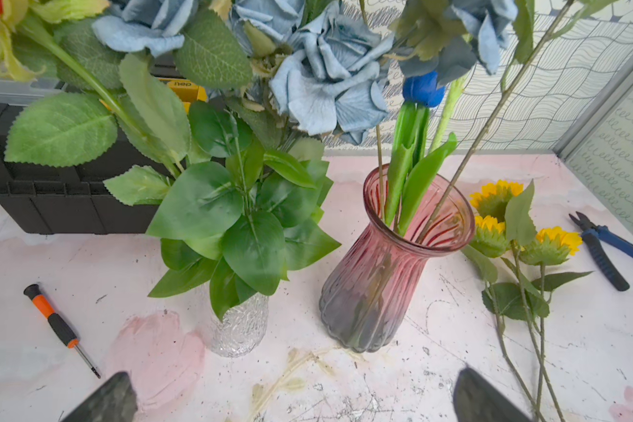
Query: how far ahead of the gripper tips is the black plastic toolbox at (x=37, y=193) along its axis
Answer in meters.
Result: 0.283
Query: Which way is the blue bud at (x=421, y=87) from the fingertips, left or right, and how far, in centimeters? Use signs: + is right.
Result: 10.0
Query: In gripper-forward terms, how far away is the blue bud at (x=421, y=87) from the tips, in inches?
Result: 8.1
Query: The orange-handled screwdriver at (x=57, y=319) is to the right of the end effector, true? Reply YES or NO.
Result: NO
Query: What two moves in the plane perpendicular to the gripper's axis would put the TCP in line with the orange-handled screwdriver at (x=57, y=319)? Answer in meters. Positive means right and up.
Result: [-0.275, -0.195]
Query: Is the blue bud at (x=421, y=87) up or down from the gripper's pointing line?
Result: up
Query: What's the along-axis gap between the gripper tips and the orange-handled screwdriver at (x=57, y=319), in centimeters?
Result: 22.0
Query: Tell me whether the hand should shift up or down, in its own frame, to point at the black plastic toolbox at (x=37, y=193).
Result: down
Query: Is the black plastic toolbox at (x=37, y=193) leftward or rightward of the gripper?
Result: left
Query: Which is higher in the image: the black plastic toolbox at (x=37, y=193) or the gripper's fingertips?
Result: the black plastic toolbox at (x=37, y=193)
